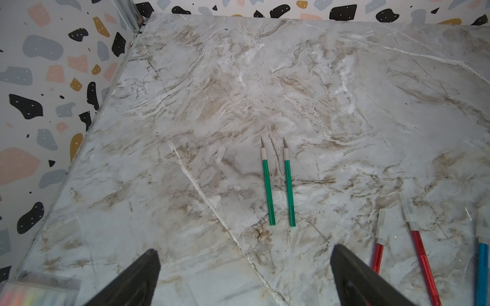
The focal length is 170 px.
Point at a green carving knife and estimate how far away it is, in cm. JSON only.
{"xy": [262, 150], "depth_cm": 28.6}
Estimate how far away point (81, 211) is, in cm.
27.1
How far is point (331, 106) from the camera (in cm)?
31.6
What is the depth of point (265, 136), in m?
0.300
